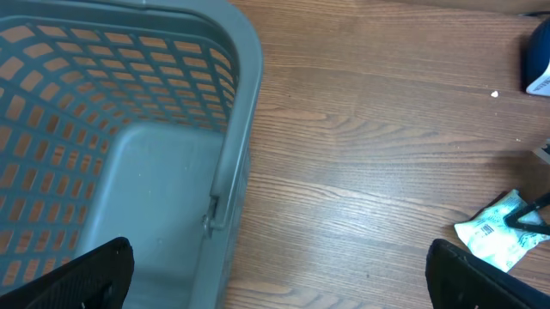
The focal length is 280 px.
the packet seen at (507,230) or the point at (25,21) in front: The point at (25,21)
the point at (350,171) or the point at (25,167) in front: The point at (25,167)
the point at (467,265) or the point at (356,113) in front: The point at (467,265)
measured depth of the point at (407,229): 42.6 centimeters
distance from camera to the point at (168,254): 42.7 centimeters
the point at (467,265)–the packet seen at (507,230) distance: 43.6 centimeters
